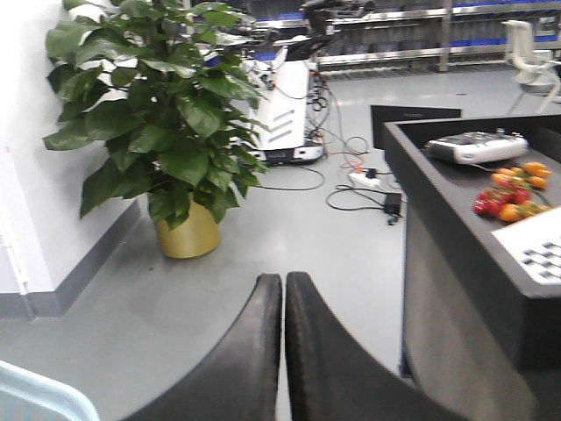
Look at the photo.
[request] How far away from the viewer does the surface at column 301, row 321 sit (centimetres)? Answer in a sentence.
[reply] Relative to the camera, the surface at column 301, row 321 sits at a depth of 8.9 centimetres.
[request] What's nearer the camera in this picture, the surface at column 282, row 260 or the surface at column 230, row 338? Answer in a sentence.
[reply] Of the two, the surface at column 282, row 260 and the surface at column 230, row 338, the one nearest the camera is the surface at column 230, row 338.
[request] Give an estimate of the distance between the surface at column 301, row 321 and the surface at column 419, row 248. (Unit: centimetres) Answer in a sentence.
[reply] Going straight from the surface at column 301, row 321 to the surface at column 419, row 248 covers 101.0 centimetres.
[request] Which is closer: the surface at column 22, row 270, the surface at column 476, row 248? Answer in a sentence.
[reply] The nearer to the camera, of the surface at column 22, row 270 and the surface at column 476, row 248, is the surface at column 476, row 248.
